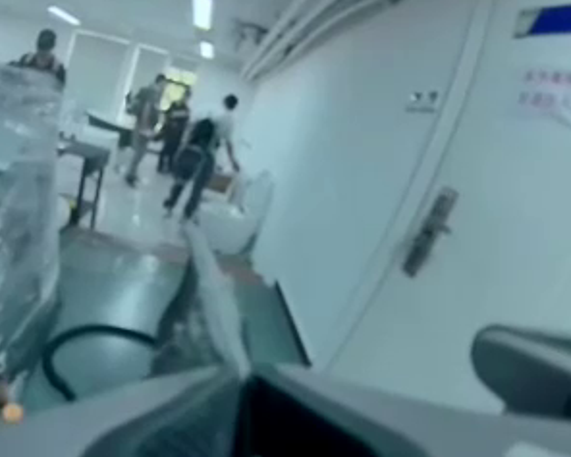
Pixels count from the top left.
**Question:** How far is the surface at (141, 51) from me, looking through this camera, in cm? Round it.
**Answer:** 347 cm from the camera.

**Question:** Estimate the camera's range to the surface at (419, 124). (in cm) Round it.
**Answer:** Close to 121 cm.

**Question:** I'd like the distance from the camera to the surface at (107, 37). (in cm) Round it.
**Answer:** About 326 cm.

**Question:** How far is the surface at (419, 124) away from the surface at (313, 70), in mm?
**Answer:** I get 1968 mm.

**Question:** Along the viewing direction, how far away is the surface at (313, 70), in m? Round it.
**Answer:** Approximately 2.77 m.

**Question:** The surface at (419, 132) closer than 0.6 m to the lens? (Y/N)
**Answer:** N

